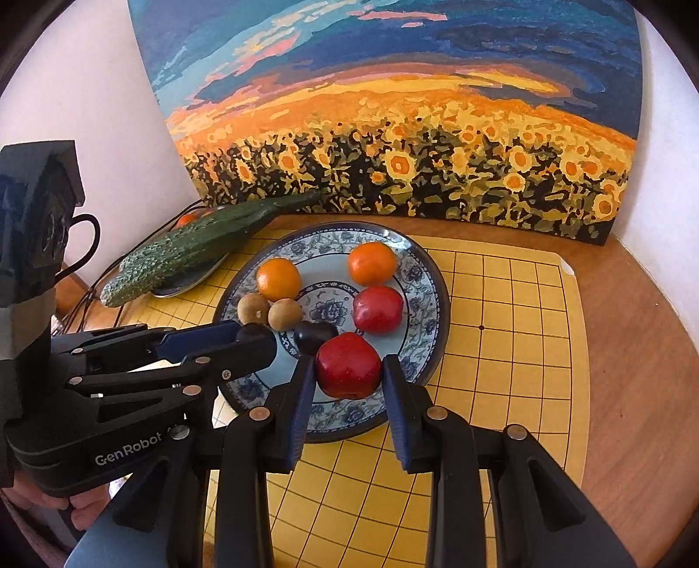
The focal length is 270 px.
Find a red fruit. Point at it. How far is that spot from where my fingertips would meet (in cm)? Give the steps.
Where the fingertips would meet: at (353, 367), depth ≈ 12.9 cm
Red fruit: at (348, 365), depth ≈ 10.9 cm
Ahead = object depth − fingertip depth = 10.9 − 12.9 = -2.0 cm
Right of the fingertips ≈ -0.2 cm
Down from the fingertips ≈ -0.6 cm
Distance = √(ahead² + right² + down²) = √((-2.0)² + (-0.2)² + (-0.6)²) = 2.1 cm
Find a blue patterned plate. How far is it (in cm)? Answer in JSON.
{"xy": [319, 249], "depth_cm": 23.1}
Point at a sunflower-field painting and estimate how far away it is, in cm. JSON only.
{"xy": [481, 111], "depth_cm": 14.8}
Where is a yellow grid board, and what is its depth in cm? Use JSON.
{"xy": [348, 507], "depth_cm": 11.8}
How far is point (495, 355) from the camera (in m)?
0.15
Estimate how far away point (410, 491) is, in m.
0.12
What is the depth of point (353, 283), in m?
0.20
